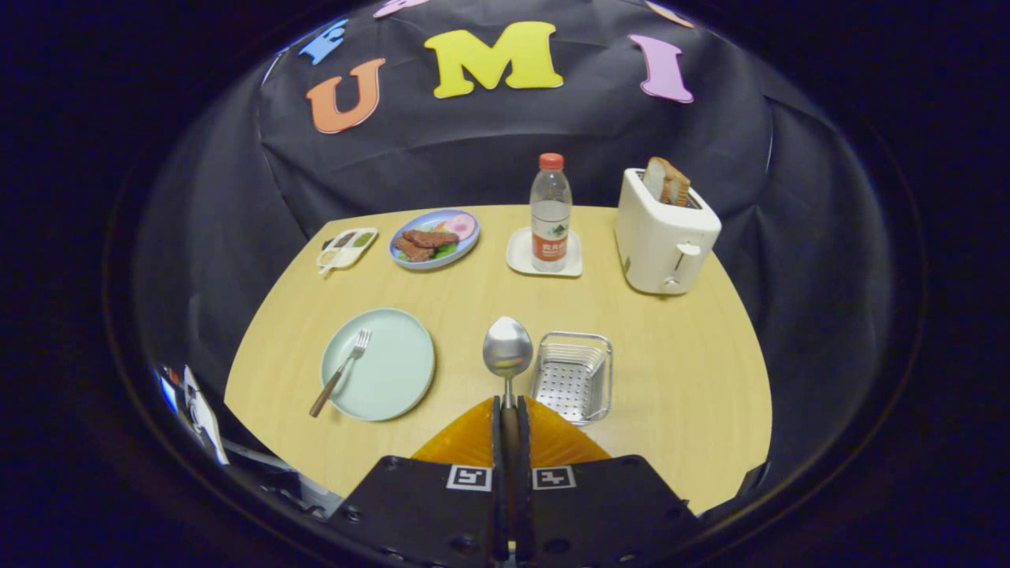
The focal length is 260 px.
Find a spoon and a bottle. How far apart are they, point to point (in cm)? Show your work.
Spoon: at (506, 340), depth ≈ 17.0 cm
Bottle: at (552, 190), depth ≈ 31.0 cm
Gap across the image ≈ 19.9 cm
Depth gap = 31.0 − 17.0 = 14.0 cm
Distance = √(gap across the image² + depth gap²) = √(19.9² + 14.0²) = 24.3 cm
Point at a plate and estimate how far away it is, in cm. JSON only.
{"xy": [380, 389], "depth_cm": 30.5}
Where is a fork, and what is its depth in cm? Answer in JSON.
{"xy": [363, 332], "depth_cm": 37.3}
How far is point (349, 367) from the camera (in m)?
0.330
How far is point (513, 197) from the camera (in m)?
0.709
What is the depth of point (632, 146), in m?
0.521
